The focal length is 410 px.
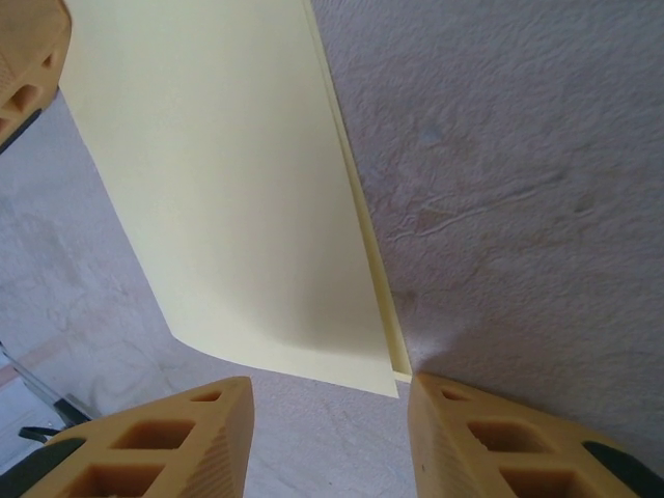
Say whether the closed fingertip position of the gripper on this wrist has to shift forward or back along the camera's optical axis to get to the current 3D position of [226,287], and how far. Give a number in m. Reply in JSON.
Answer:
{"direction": "forward", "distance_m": 0.029}

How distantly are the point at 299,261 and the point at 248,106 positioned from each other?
0.036 meters

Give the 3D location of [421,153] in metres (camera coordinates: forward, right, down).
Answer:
(0.066, 0.015, -0.015)

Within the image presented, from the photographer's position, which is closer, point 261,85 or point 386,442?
point 261,85

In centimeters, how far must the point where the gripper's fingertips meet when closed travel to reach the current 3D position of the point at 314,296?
2.3

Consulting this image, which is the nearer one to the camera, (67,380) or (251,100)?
(251,100)

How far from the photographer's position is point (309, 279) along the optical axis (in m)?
0.098

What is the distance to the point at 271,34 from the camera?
0.072 meters

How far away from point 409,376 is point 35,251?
0.233 m

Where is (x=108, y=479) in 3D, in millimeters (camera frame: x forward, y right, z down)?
(60, -33, 35)

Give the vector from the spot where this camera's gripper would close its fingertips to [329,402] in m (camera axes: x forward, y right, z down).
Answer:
(0.025, -0.001, 0.012)

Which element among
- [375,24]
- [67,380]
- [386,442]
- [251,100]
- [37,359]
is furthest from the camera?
[37,359]

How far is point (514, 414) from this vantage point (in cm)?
7.2

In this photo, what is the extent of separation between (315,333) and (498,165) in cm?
6.5

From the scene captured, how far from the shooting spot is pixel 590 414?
7.0cm

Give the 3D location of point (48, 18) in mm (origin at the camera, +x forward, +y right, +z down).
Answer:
(103, -71, -58)

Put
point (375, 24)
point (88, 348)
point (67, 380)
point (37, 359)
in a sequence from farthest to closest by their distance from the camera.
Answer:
point (37, 359), point (67, 380), point (88, 348), point (375, 24)

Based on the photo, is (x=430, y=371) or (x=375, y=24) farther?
(x=430, y=371)

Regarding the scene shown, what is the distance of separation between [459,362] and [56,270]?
22.5cm

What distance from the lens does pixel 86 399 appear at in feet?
1.191

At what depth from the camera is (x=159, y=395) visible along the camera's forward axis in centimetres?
22.0

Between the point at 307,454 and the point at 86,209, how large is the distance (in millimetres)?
125

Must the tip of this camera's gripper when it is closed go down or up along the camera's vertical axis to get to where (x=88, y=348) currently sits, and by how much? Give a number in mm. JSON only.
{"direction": "down", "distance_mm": 32}

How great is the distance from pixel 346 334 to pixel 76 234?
0.468 feet

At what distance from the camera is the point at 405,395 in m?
0.098

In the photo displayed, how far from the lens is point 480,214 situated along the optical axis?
0.065 m

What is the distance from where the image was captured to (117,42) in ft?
0.323
